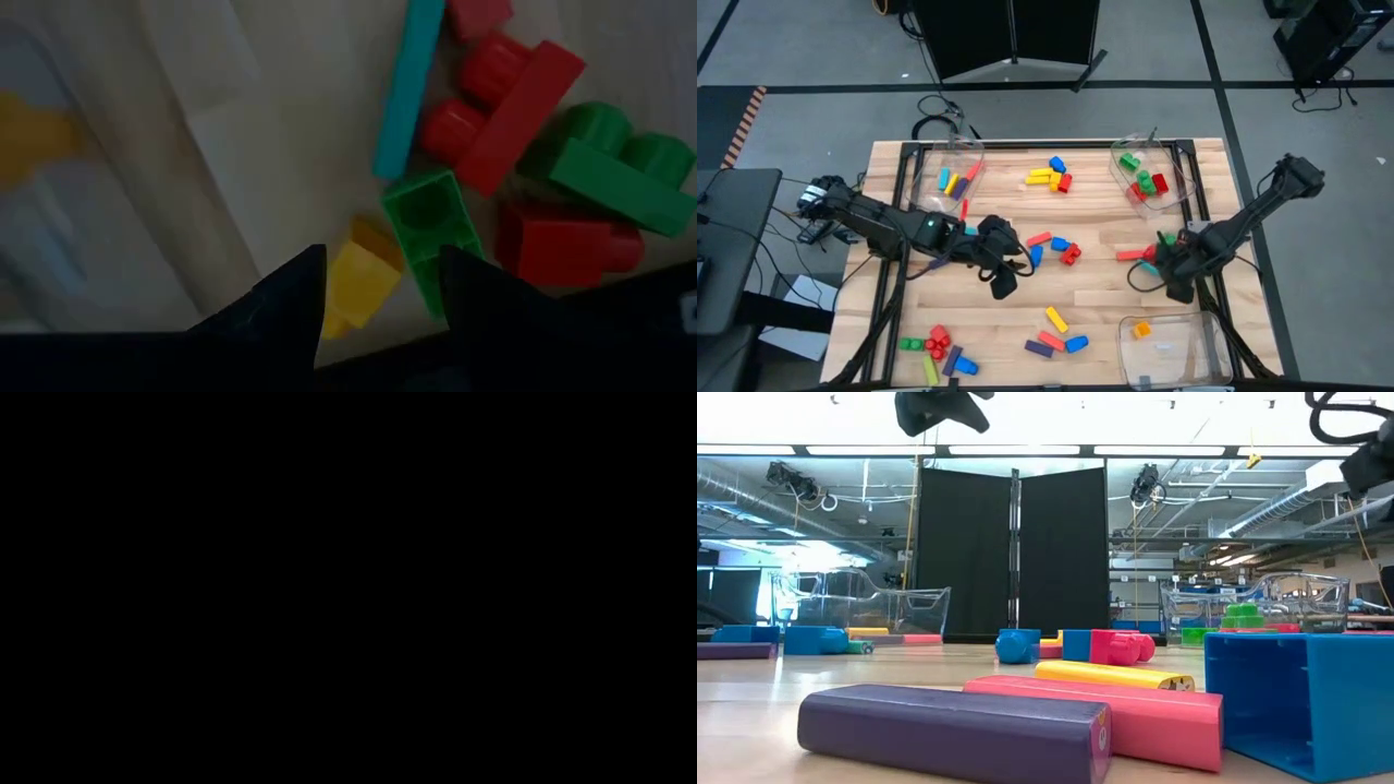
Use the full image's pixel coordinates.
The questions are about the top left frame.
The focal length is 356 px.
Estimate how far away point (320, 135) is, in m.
0.180
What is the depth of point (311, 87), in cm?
17.4
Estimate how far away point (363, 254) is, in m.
0.164
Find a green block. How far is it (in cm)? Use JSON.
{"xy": [428, 221], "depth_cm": 17.3}
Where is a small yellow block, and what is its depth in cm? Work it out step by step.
Pixel: (357, 278)
Opposite edges: (332, 338), (385, 230)
Apparent size = sqrt((385 - 332)^2 + (338 - 230)^2) = 120 px
Real size: about 6.1 cm
Depth = focal length * real size / apparent size = 356 * 6.1 / 120 = 18.1 cm
